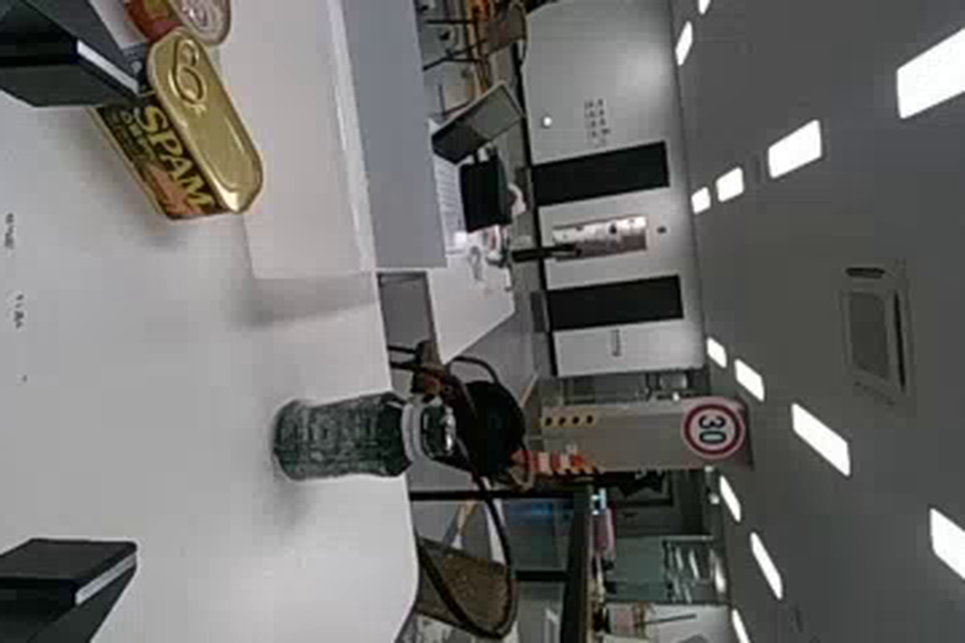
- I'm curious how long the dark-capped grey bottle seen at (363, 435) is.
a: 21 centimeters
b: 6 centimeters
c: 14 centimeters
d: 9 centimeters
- c
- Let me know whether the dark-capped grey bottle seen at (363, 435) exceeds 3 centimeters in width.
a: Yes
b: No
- a
